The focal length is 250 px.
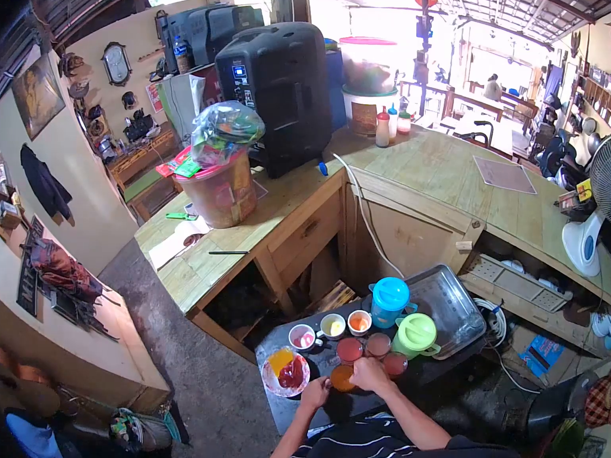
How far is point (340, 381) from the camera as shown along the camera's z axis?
0.602 meters

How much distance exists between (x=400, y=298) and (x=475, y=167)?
66.0 centimetres

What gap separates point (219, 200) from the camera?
0.696 meters

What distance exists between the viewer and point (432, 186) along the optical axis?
784mm

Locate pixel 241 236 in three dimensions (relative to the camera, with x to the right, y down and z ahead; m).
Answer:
(-0.201, 0.024, 0.747)

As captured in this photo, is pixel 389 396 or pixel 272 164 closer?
pixel 389 396

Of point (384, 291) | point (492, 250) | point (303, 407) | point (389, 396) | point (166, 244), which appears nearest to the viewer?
point (389, 396)

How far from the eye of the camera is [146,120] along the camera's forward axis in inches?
99.21

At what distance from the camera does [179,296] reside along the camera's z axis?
2.013 ft

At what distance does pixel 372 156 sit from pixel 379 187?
0.180 metres

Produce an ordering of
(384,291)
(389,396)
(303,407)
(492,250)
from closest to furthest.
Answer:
(389,396), (303,407), (384,291), (492,250)

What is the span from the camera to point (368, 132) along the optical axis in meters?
0.970

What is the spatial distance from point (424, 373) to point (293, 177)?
85.0cm

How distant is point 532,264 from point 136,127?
13.487 feet

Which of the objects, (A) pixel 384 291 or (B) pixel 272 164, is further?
(B) pixel 272 164

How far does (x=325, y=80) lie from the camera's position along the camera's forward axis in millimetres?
748

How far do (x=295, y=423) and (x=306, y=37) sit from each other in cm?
108.9

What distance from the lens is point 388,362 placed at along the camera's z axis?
1.910 feet

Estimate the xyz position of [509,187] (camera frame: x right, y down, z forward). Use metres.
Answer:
(0.814, -0.171, 0.716)

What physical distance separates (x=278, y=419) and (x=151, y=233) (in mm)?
796

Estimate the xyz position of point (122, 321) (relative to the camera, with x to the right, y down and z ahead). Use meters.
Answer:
(-1.347, 0.664, 1.305)

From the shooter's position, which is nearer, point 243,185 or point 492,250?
point 243,185

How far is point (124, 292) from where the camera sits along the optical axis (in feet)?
5.664
